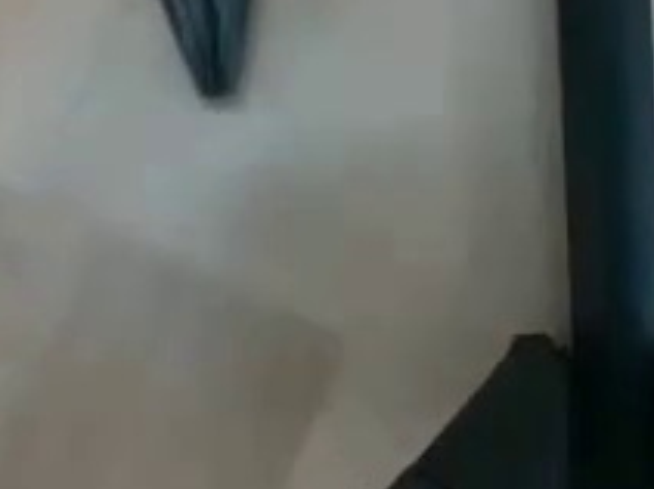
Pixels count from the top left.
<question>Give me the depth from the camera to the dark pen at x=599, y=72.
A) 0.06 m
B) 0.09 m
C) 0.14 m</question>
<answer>B</answer>
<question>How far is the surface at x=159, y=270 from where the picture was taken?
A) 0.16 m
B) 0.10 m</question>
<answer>B</answer>
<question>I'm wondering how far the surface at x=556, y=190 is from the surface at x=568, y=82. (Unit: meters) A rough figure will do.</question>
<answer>0.01 m.</answer>
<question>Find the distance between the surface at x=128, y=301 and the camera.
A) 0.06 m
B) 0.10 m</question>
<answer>B</answer>
